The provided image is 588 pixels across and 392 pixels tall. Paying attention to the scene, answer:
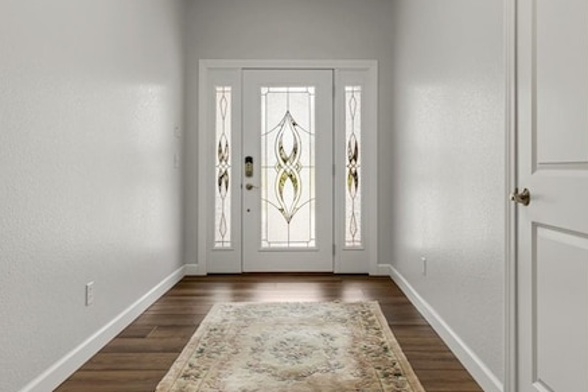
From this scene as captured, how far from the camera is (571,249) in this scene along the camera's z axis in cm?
165

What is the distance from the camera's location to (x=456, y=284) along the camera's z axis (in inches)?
112

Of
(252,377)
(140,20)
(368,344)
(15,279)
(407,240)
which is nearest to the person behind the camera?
(15,279)

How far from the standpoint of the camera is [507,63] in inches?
80.4

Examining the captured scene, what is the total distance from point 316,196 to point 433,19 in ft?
7.26

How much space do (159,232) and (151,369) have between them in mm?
1617

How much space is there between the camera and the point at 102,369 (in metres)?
2.67

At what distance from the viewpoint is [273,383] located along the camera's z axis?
244 centimetres

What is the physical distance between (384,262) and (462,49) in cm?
273

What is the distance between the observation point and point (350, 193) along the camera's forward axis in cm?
507

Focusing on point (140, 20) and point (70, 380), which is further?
point (140, 20)

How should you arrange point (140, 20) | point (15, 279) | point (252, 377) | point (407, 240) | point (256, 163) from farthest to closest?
1. point (256, 163)
2. point (407, 240)
3. point (140, 20)
4. point (252, 377)
5. point (15, 279)

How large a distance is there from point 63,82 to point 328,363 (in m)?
1.86

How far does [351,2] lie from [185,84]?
1.76 meters

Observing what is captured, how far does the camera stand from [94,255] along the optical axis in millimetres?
2866

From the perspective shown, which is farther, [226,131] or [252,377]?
[226,131]

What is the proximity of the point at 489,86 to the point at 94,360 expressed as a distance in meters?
2.37

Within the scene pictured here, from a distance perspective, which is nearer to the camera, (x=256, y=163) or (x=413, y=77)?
(x=413, y=77)

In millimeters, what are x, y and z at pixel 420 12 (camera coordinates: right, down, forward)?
(909, -1314, 3672)

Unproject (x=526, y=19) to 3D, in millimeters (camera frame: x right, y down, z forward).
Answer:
(867, -655, 1891)

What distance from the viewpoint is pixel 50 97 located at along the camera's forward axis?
2.33m

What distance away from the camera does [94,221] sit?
2852 millimetres

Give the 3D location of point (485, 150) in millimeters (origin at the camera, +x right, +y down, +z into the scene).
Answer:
(877, -210, 2374)
